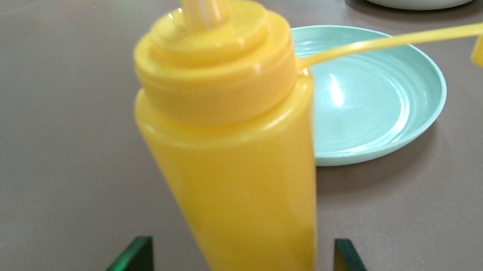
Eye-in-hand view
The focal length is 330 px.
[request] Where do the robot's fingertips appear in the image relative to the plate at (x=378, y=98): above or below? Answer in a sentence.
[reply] In the image, the robot's fingertips are below the plate at (x=378, y=98).
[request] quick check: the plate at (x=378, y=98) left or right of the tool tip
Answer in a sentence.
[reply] From the hand's current position, the plate at (x=378, y=98) is to the right.
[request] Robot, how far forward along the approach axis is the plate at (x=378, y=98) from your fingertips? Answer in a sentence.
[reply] Measured along the approach axis, the fingertips are short of the plate at (x=378, y=98) by 126 millimeters.
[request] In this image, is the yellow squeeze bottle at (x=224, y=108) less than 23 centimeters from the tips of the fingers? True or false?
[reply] true
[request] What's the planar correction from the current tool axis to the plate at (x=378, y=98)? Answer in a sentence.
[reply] The alignment correction needed for the plate at (x=378, y=98) in the gripper frame is 107 millimeters right and 70 millimeters up.
